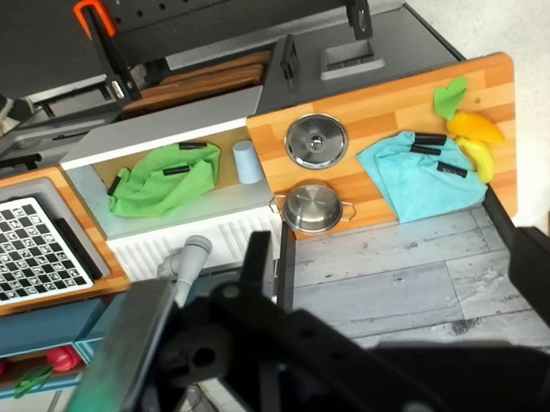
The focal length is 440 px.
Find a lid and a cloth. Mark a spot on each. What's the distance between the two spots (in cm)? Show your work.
Lid: pixel (317, 137), depth: about 69.4 cm
Cloth: pixel (424, 191), depth: about 71.1 cm
Gap in the image plane: about 19.2 cm
Depth gap = 71.1 - 69.4 = 1.7 cm
Straight-line distance = sqrt(gap in the image plane^2 + depth gap^2) = sqrt(19.2^2 + 1.7^2) = 19.3 cm
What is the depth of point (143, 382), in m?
0.083
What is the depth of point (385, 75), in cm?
68.8
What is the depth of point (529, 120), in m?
1.295
